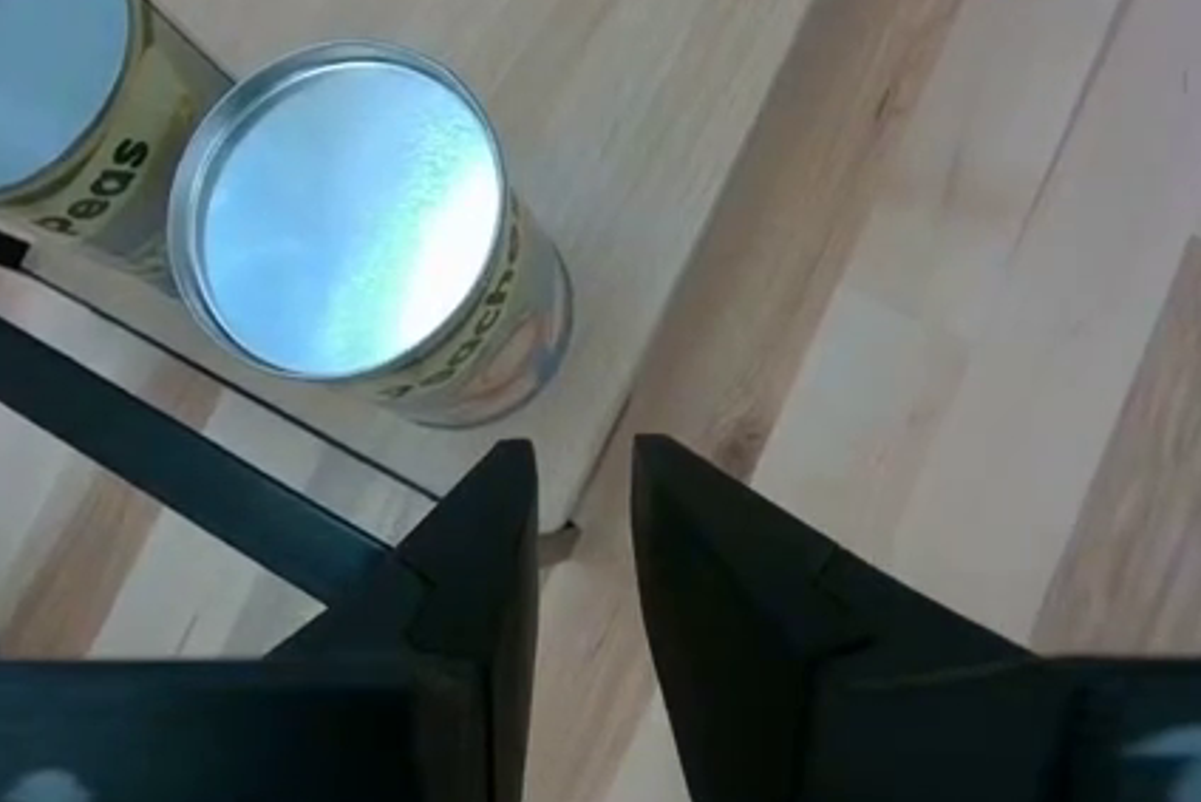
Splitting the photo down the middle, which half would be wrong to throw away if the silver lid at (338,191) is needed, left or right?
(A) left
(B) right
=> A
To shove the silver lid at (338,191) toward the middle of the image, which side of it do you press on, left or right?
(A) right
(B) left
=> B
